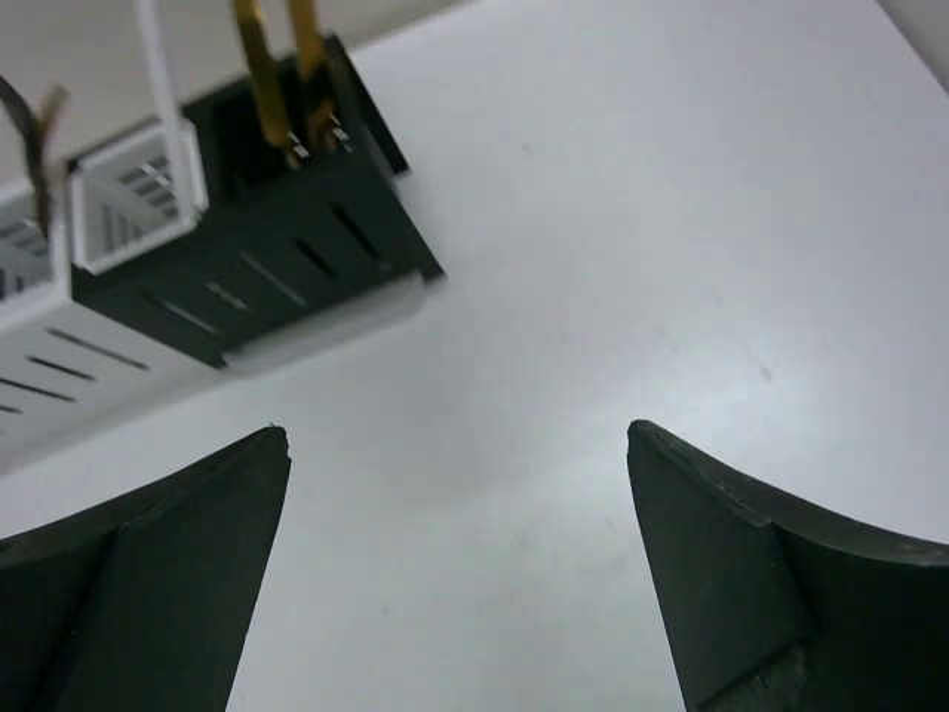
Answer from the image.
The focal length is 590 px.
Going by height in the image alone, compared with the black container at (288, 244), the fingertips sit lower.
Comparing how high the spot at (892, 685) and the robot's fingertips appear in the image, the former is lower.
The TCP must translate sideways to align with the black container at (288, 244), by 10.1 cm left.
